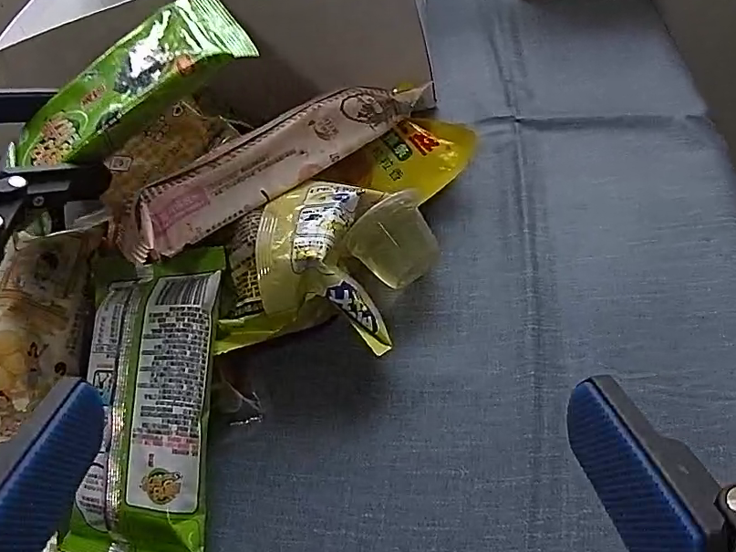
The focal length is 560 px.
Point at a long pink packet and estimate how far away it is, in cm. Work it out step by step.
Position in the image: (306, 140)
Opposite edges: (252, 131), (285, 191)
Size in pixels = √((285 − 252)² + (191 − 131)²) = 68 px
Physical size ≈ 3.3 cm
Depth = focal length × physical size / size in pixels = 560 × 3.3 / 68 = 27.2 cm
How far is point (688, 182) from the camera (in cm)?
25.7
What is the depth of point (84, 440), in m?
0.099
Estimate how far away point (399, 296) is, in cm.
26.5
